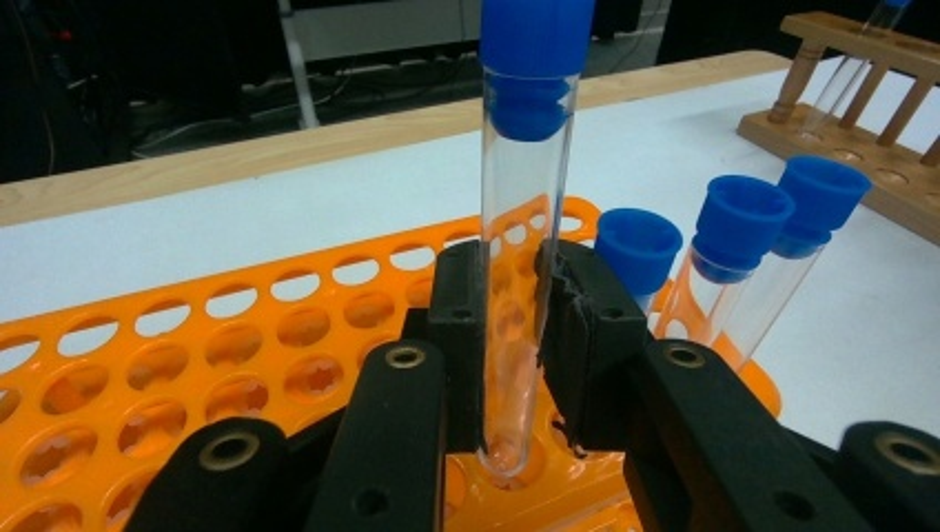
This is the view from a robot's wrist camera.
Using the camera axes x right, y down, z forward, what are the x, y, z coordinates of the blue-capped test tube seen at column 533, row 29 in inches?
(0.3, -1.0, 2.1)
